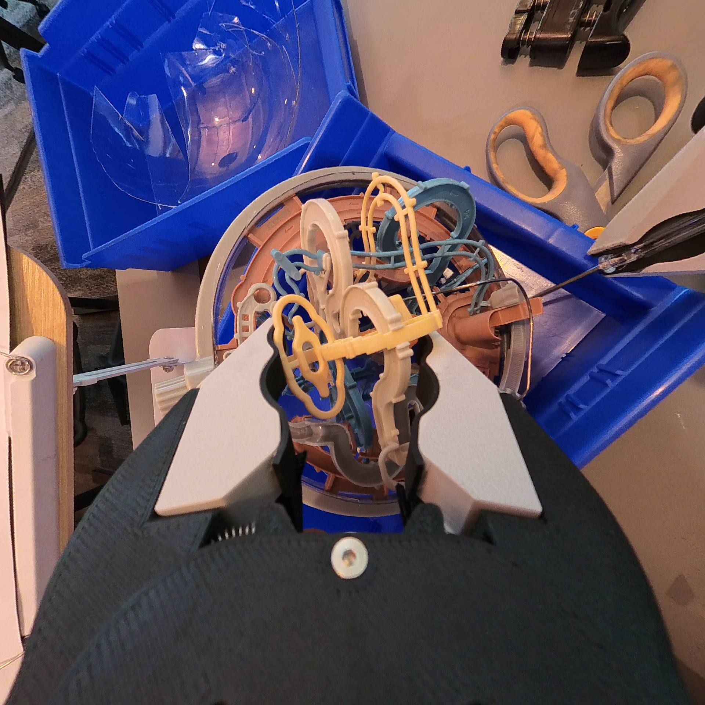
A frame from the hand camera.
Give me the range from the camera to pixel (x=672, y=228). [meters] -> around 0.126 meters
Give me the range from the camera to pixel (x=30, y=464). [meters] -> around 0.184 meters
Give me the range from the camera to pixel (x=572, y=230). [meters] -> around 0.170 meters
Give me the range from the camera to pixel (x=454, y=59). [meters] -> around 0.233 meters
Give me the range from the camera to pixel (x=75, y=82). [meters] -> around 0.314 meters
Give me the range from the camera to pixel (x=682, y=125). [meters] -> around 0.186 meters
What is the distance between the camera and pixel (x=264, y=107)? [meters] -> around 0.267 meters
